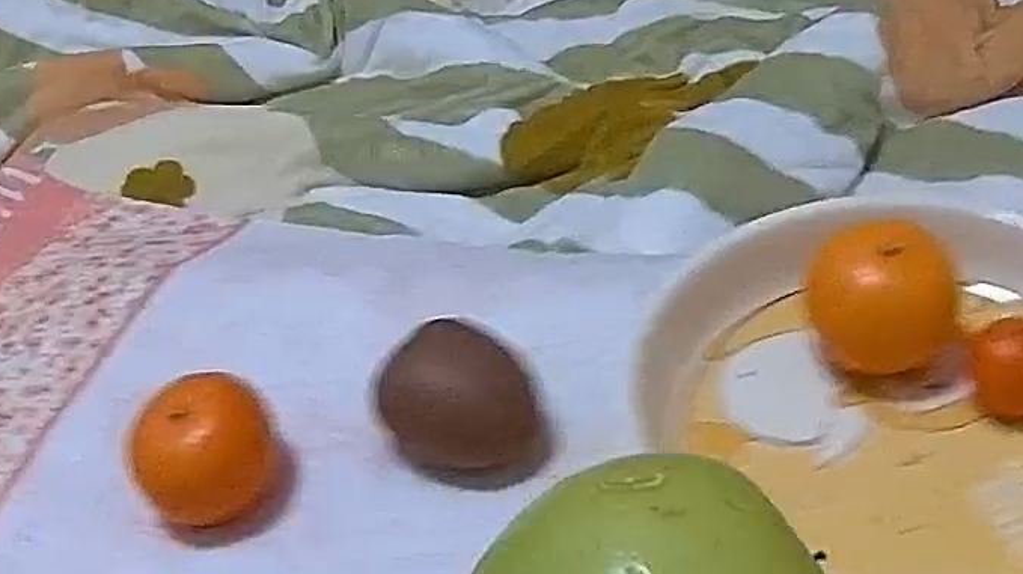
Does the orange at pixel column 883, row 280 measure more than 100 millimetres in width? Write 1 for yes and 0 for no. 0
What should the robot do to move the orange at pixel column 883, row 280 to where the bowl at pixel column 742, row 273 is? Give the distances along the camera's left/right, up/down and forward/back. left: 45 millimetres; up: 6 millimetres; forward: 51 millimetres
